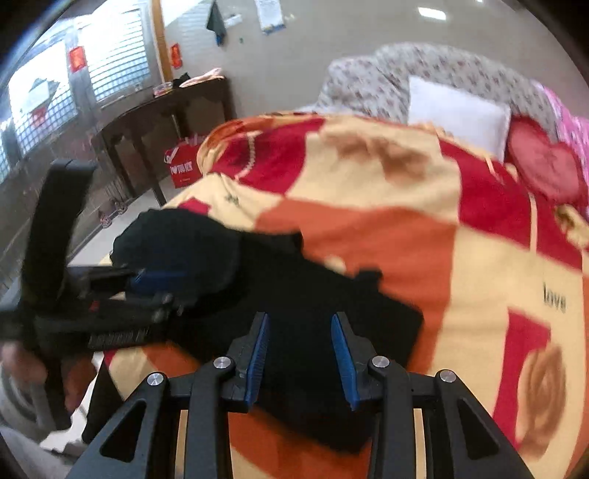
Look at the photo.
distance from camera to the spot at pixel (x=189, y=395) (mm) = 63
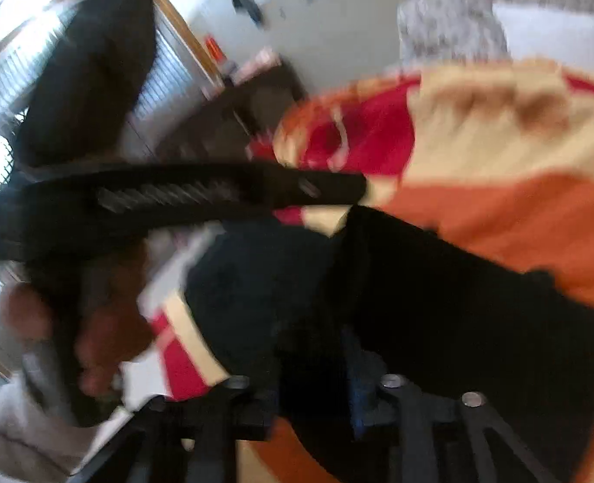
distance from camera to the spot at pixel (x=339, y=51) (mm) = 1215
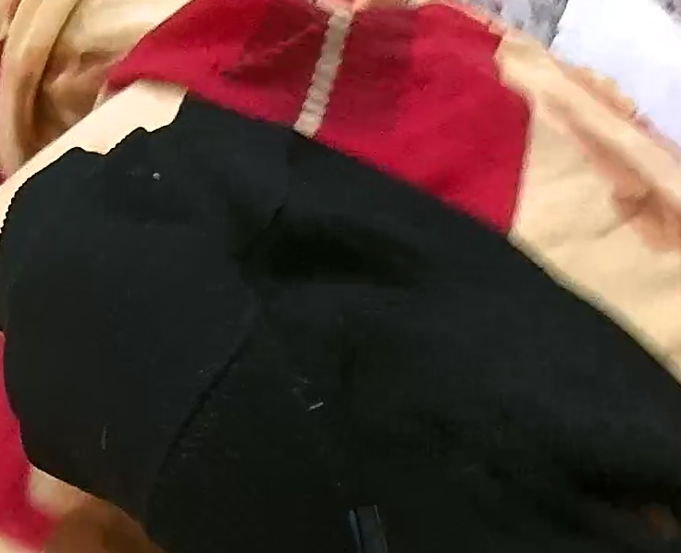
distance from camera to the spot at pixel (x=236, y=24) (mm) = 320
